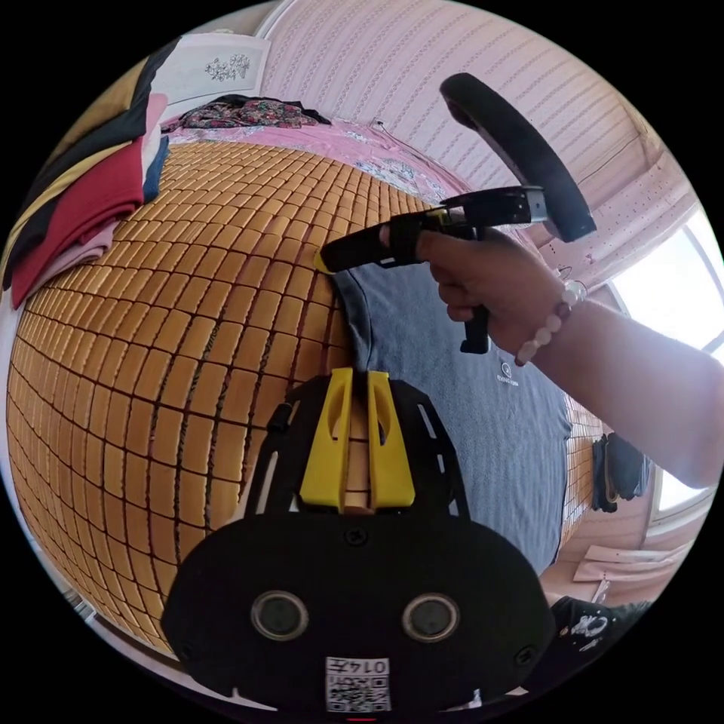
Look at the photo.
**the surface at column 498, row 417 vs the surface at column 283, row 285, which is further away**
The farther one is the surface at column 498, row 417.

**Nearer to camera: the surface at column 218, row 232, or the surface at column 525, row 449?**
It looks like the surface at column 218, row 232 is nearer.

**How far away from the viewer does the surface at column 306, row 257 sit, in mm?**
Looks like 228mm.

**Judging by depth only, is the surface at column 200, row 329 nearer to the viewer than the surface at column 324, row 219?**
Yes.

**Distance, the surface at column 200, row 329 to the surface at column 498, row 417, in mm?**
~389mm

